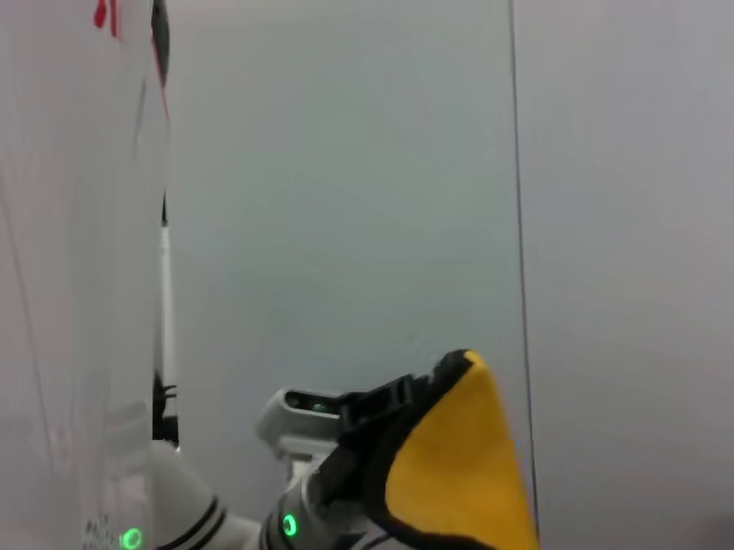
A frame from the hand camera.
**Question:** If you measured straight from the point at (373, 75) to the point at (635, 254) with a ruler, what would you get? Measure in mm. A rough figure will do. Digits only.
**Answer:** 380

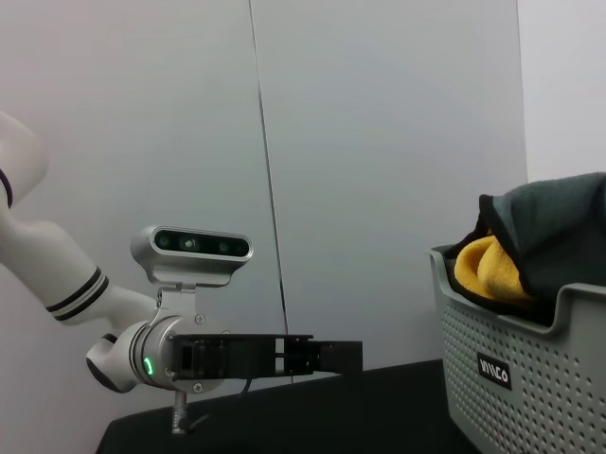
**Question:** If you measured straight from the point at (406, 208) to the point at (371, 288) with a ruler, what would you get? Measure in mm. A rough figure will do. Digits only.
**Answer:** 130

